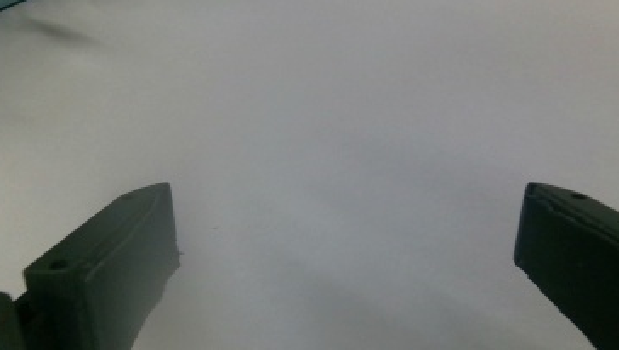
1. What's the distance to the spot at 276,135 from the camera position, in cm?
18.6 cm.
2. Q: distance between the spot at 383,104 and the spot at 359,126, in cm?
2.0 cm.
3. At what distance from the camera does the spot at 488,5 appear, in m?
0.245 m.
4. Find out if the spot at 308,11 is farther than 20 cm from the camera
Yep.
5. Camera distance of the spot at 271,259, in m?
0.143 m.
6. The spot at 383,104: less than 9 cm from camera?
Nope.
